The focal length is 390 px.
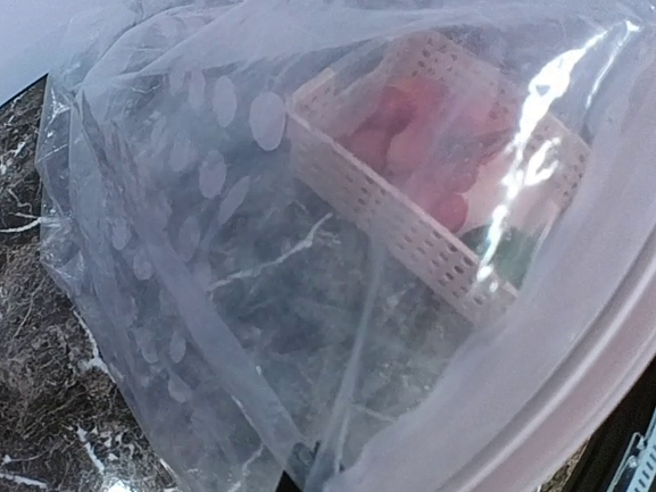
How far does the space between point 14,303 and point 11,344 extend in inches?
1.40

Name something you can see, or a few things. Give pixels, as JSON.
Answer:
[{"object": "clear dotted bag", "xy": [213, 215]}, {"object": "zipper", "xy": [588, 352]}]

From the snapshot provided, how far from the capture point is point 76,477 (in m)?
0.210

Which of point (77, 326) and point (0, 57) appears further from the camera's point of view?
point (0, 57)

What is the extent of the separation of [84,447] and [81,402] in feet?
0.113

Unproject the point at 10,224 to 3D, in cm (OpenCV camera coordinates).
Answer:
(-29.4, -2.1, 27.8)

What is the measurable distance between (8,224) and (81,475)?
0.234m

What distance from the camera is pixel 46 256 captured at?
27.4cm

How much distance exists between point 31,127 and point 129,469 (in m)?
0.356

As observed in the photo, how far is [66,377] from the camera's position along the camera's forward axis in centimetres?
24.0

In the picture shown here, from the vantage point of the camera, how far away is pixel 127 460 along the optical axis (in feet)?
0.740

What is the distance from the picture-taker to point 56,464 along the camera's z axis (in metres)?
0.210

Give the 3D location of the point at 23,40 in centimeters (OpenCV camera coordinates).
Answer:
(-35.5, -24.7, 31.6)

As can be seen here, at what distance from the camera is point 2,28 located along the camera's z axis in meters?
0.283

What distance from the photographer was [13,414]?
217 millimetres

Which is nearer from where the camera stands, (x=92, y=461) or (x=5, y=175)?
(x=92, y=461)

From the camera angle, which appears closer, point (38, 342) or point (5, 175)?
point (38, 342)

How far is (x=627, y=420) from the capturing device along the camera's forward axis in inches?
11.72
